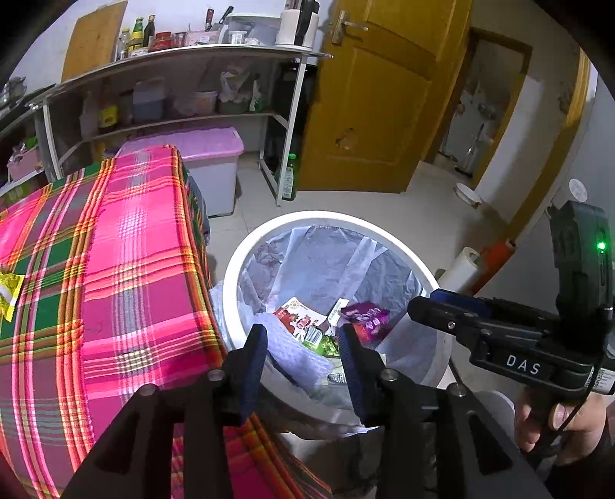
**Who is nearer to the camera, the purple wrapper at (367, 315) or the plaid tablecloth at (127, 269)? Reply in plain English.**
Closer: the plaid tablecloth

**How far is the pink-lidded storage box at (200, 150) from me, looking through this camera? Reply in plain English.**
The depth is 28.3 inches.

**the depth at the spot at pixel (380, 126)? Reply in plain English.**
It's about 40.7 inches away.

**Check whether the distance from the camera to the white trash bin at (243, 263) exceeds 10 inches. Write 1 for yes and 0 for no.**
0

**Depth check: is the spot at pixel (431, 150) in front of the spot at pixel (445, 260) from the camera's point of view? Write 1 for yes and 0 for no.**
0

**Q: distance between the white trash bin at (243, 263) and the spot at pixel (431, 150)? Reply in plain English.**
I'd say 111.6 inches.

